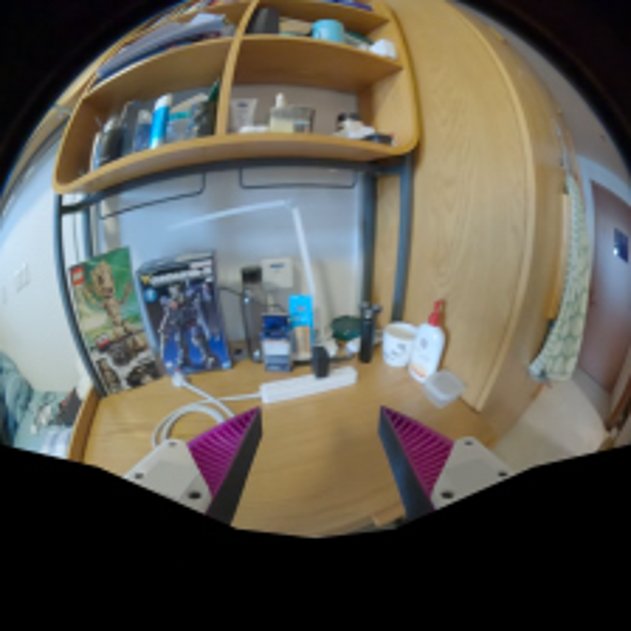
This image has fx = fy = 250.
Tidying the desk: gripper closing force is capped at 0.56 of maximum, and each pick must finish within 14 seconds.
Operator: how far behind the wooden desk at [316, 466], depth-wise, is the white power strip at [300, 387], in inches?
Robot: about 6.4 inches
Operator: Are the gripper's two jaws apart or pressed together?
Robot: Apart
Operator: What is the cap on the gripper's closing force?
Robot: 0.56 of maximum
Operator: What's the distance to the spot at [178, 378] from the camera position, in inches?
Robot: about 21.1 inches
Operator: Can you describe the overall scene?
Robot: A wooden desk stands against a wall, with shelves of assorted bottles and other items above it. On the desk are two upright boxes with printed artwork, a white power strip with a cable, a slim white lamp, and a white bottle with a red pump top. A two-jawed gripper with magenta ridged pads reaches in from the bottom.
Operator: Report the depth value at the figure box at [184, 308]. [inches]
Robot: about 20.1 inches
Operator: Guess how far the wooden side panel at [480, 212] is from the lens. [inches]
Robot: about 14.5 inches
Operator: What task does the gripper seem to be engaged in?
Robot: It seems to be approaching a desk with nothing in its grasp, but the exact task isn't clear.
